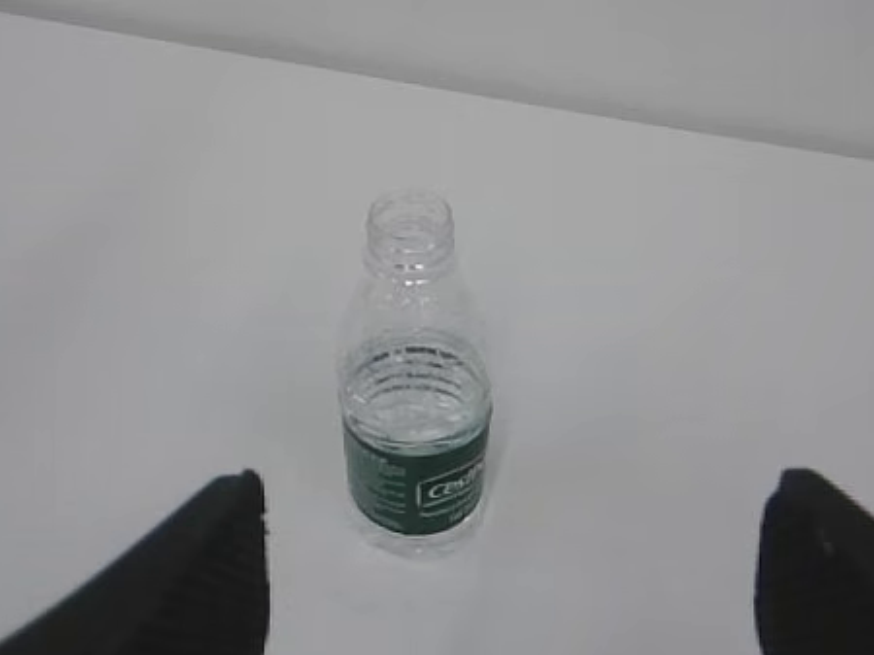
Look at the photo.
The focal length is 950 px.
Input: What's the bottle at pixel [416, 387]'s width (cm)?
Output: Probably around 5.5 centimeters.
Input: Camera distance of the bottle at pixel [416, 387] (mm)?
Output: I'd say 352 millimeters.
